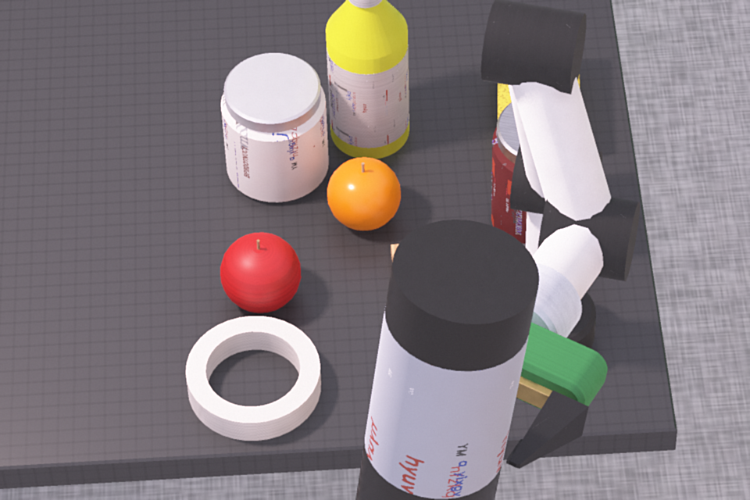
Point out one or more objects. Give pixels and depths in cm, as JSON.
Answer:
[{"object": "jar", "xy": [275, 127], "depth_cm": 235.9}]

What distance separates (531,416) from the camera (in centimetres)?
228.3

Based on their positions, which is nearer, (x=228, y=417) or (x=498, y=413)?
(x=498, y=413)

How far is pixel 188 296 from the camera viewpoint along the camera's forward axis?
2.37 metres

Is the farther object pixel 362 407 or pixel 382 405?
pixel 362 407

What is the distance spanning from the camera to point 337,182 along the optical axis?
2381 mm

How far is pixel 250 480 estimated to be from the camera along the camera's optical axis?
3372 millimetres

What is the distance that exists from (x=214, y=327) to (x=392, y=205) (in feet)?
0.62

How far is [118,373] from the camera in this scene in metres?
2.32

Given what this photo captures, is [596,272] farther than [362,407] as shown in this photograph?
No

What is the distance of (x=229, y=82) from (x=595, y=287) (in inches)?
13.72

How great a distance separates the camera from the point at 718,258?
11.726 ft

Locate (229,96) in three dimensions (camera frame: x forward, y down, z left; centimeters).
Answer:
(237.2, -12.7, 12.1)

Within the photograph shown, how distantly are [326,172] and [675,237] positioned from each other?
1.22 m

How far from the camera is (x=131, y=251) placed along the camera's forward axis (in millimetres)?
2402

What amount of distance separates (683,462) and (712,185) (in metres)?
0.44

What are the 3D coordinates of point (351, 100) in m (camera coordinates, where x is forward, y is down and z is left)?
(2.409, -0.126, 0.020)

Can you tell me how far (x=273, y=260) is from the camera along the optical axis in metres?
2.32
